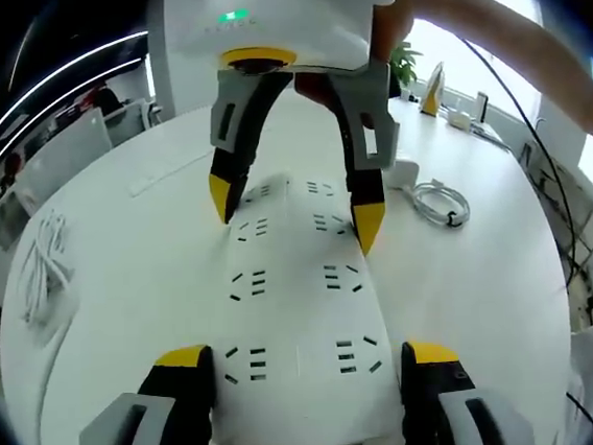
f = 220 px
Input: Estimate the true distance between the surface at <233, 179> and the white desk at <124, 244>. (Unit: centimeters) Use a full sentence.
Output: distance from the surface at <233, 179> to the white desk at <124, 244> is roughly 15.4 cm
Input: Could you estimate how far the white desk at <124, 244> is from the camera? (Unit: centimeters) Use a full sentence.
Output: The white desk at <124, 244> sits 18.6 cm from the camera.
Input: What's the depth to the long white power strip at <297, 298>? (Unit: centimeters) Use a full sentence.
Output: As far as I can tell, the long white power strip at <297, 298> is 10.8 cm from the camera.
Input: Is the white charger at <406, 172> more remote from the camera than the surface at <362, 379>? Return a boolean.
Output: true
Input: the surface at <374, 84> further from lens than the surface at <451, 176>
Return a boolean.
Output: false
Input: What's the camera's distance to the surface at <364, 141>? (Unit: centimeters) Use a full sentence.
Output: Seen from the camera, the surface at <364, 141> lies at a depth of 11.7 cm.
